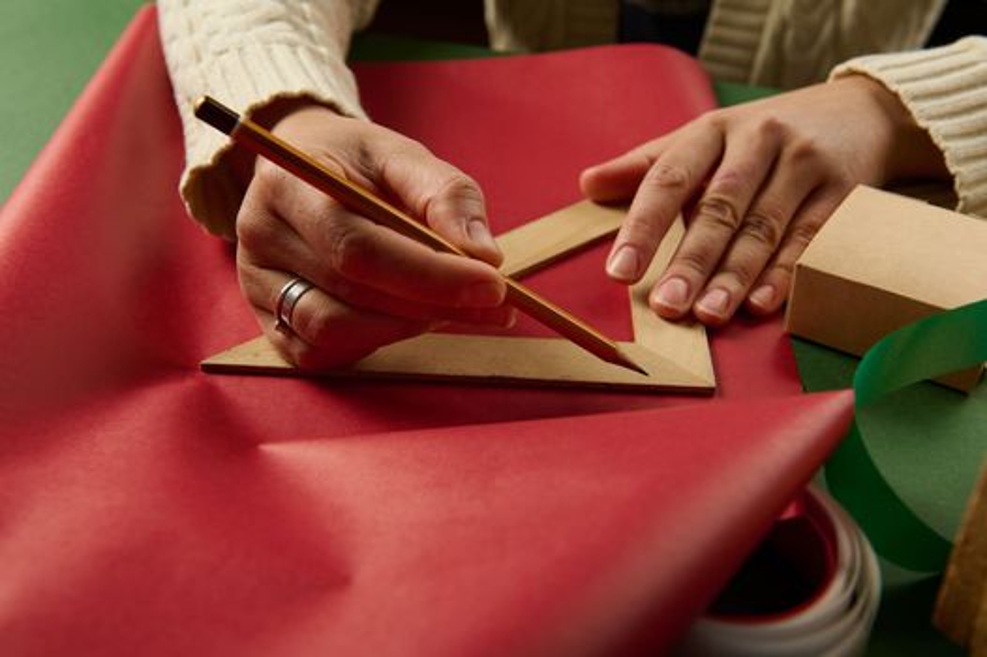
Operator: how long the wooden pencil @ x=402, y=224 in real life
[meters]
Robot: It's about 0.173 m long.
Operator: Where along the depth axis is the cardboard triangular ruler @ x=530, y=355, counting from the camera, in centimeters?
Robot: It's roughly 54.5 cm from the lens.
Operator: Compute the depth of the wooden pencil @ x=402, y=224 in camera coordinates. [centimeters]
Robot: The camera is 51.2 cm from the wooden pencil @ x=402, y=224.
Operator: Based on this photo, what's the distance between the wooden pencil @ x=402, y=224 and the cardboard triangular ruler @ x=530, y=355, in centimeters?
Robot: They're about 7.1 cm apart.
